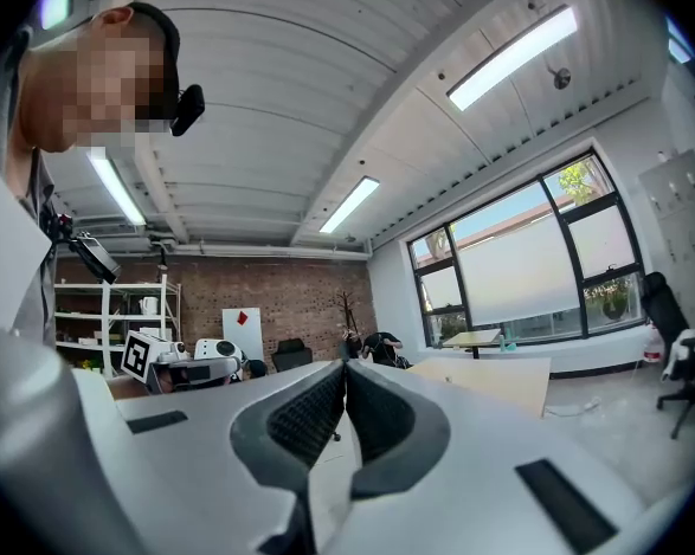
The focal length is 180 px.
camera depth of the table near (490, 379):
0.81 m.
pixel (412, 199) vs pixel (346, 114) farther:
Pixel (412, 199).
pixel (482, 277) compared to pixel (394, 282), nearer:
Pixel (482, 277).
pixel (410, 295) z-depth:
3.36 m.
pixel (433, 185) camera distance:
2.35 m.
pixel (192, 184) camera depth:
1.59 m.
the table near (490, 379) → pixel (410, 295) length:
2.59 m.
